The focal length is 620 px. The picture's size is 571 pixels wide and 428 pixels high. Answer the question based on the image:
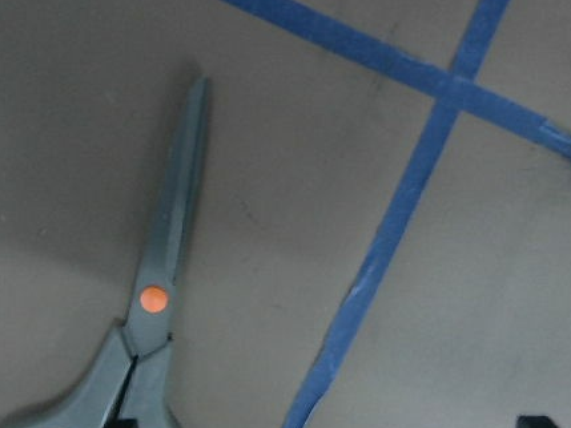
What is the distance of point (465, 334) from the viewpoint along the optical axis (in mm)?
242

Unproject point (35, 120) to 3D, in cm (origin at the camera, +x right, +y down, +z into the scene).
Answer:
(-8.7, -3.3, 21.6)

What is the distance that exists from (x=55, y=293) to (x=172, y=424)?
0.222 feet

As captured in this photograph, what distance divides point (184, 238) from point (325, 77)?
7.7 centimetres

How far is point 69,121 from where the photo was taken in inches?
8.53

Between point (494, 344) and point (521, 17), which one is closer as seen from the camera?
point (521, 17)

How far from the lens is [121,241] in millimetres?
226

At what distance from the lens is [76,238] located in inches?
8.86

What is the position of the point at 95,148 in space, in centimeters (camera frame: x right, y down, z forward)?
(-6.7, -2.3, 21.9)

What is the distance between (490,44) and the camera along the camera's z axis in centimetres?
22.2

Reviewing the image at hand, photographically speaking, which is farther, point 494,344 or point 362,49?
point 494,344

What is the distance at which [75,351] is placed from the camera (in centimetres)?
23.0

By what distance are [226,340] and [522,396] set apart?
0.403 ft

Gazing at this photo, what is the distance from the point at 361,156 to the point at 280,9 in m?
0.058

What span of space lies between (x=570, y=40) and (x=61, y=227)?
0.639 ft

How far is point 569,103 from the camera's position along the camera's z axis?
22.9 centimetres

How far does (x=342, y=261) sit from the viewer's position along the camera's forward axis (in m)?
0.235

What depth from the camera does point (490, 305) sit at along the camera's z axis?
24.0cm

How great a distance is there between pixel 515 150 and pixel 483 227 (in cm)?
3.0

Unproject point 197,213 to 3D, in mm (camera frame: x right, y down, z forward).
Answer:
(-33, 0, 228)
